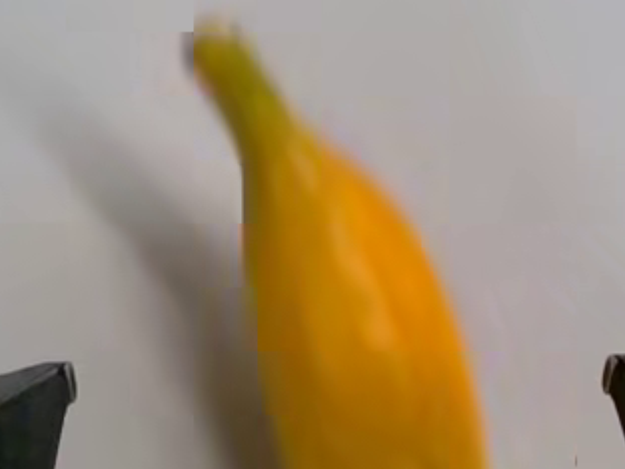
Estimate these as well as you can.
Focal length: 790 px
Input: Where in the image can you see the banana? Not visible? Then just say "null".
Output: (370, 442)
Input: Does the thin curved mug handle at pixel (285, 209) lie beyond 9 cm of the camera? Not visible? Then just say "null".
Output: null
